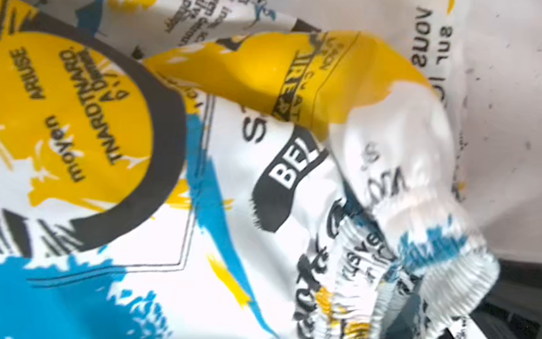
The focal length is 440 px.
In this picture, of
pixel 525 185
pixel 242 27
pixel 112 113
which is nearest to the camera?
pixel 112 113

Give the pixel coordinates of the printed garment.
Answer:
(60, 139)

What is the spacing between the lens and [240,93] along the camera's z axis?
0.520ft

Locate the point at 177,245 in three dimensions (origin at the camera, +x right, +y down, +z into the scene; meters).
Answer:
(-0.027, 0.022, 0.146)

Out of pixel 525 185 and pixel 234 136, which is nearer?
pixel 234 136

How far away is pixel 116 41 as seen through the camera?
16.5 centimetres

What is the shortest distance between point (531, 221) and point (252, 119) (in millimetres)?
152

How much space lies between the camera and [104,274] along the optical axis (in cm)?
14.3

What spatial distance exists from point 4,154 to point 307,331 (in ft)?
0.351

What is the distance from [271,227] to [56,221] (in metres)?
0.060

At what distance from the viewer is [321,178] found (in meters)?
0.154

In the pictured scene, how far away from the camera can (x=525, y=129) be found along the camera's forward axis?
0.629 ft

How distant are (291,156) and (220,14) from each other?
57 mm

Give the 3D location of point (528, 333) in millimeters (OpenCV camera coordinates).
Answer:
(87, 52, 135)

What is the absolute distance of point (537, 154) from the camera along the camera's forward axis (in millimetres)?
194

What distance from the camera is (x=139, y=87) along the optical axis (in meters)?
0.142

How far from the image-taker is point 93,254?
0.141 m

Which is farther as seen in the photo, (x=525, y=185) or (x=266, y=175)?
(x=525, y=185)
